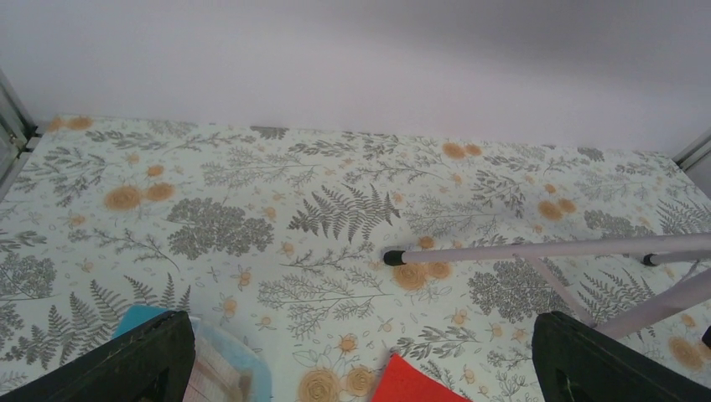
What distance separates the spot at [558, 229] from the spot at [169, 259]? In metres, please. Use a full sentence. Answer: In the real scene, the spot at [558, 229] and the spot at [169, 259] are separated by 0.540 metres, point to point.
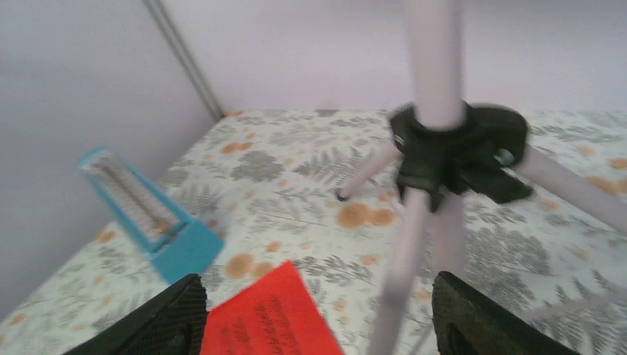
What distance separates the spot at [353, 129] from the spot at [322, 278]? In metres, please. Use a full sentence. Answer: In the real scene, the spot at [353, 129] and the spot at [322, 278] are separated by 0.313 metres, point to point.
